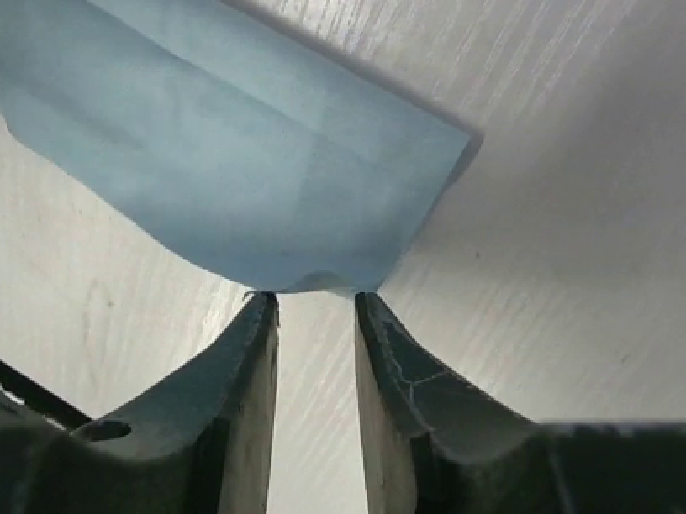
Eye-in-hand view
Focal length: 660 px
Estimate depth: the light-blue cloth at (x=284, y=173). About 157 mm
